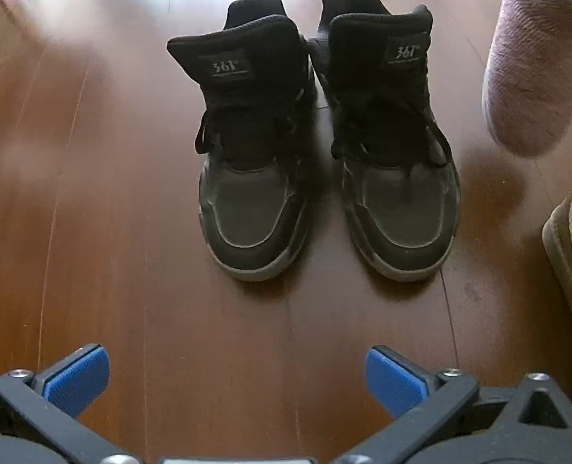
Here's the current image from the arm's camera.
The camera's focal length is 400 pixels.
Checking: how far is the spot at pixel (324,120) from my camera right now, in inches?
Close to 16.7 inches.
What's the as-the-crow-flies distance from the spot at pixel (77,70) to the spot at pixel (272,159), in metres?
It's about 0.466 metres.
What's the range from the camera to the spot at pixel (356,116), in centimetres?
The depth is 30.2 centimetres.
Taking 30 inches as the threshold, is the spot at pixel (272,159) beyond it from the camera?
no
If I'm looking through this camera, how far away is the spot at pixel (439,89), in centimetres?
About 42.3 centimetres.
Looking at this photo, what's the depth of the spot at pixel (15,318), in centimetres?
About 39.8 centimetres from the camera.
